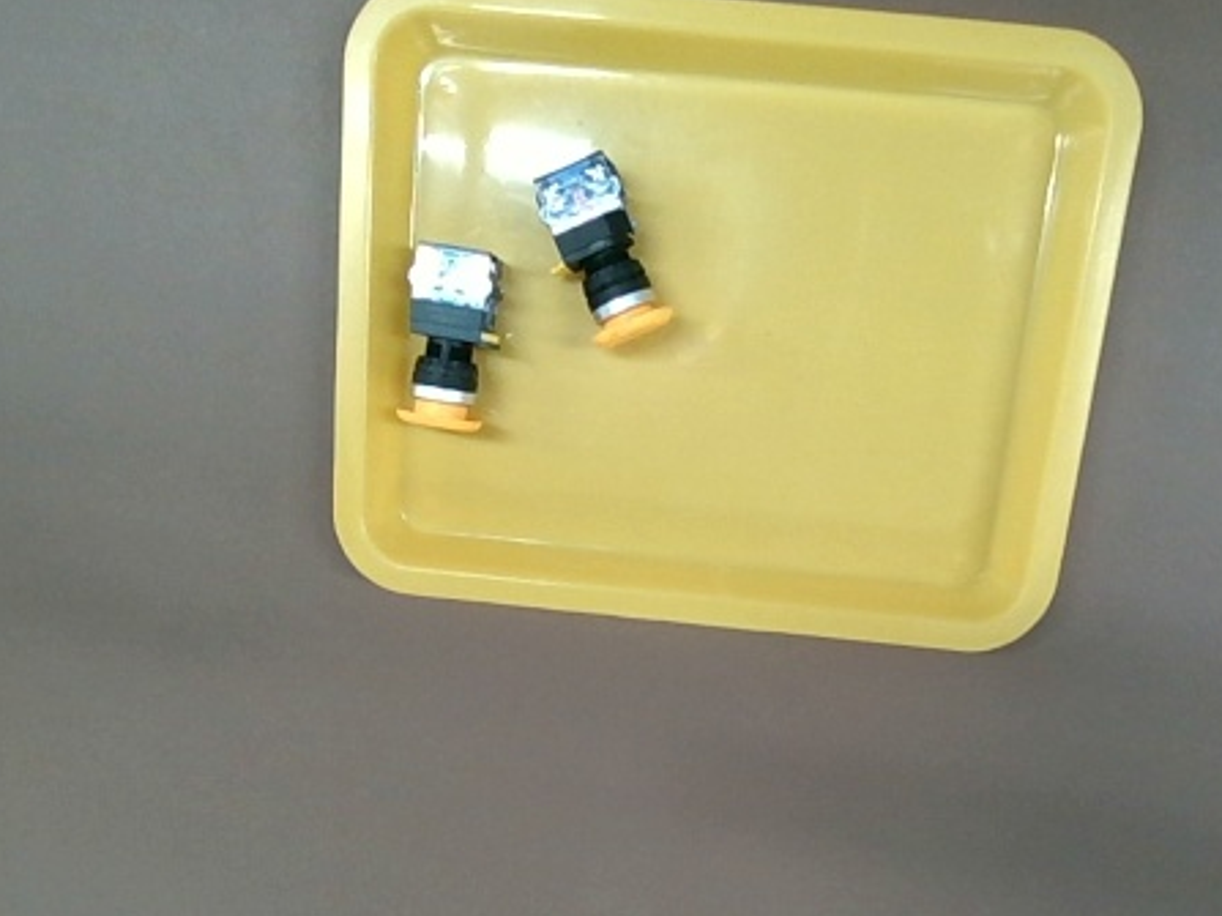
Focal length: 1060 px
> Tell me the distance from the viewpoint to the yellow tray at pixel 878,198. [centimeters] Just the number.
46.7
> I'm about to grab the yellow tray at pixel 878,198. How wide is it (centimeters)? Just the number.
33.3
